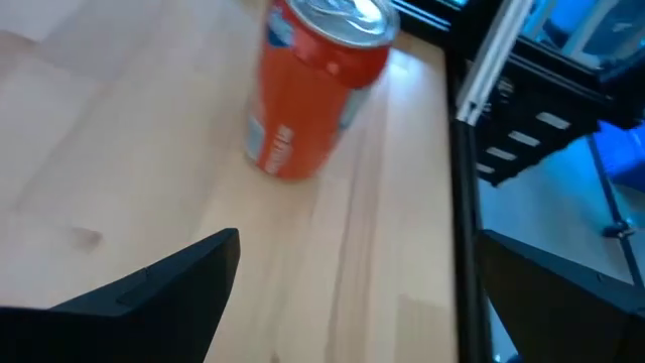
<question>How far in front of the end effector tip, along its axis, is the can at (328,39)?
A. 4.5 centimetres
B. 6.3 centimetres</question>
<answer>B</answer>
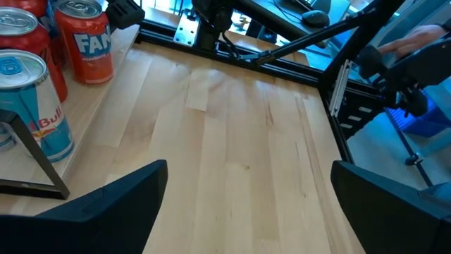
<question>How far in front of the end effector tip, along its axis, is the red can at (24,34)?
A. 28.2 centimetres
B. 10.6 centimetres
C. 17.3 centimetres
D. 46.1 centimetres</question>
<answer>C</answer>
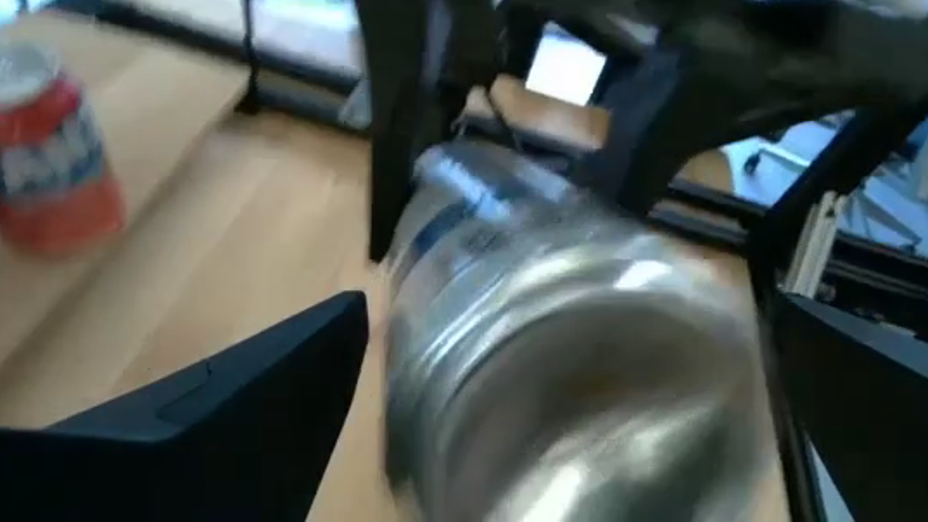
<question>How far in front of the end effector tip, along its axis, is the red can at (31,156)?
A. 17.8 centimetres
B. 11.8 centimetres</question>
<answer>A</answer>
